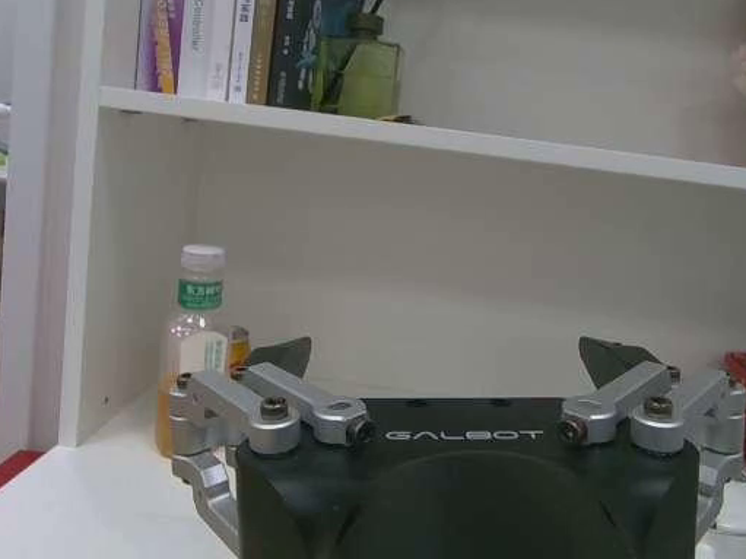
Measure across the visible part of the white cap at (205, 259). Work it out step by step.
Real size: about 3.9 cm
Opposite edges: (181, 259), (224, 259)
Apparent size = 224 - 181 = 43 px
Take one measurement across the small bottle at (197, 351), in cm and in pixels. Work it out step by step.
Real size: about 6.1 cm
Opposite edges: (162, 348), (227, 355)
Apparent size = sqrt((227 - 162)^2 + (355 - 348)^2) = 65 px
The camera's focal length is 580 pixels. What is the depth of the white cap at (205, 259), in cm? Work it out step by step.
Distance from the camera = focal length * real size / apparent size = 580 * 3.9 / 43 = 52.6 cm
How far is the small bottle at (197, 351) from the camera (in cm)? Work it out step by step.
Distance from the camera = focal length * real size / apparent size = 580 * 6.1 / 65 = 54.4 cm
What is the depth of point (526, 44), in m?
0.736
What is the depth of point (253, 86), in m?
0.563
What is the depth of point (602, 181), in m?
0.751
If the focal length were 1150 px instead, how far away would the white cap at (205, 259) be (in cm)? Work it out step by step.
Distance from the camera = focal length * real size / apparent size = 1150 * 3.9 / 43 = 104.3 cm
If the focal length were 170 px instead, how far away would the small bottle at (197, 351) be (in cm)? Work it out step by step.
Distance from the camera = focal length * real size / apparent size = 170 * 6.1 / 65 = 16.0 cm
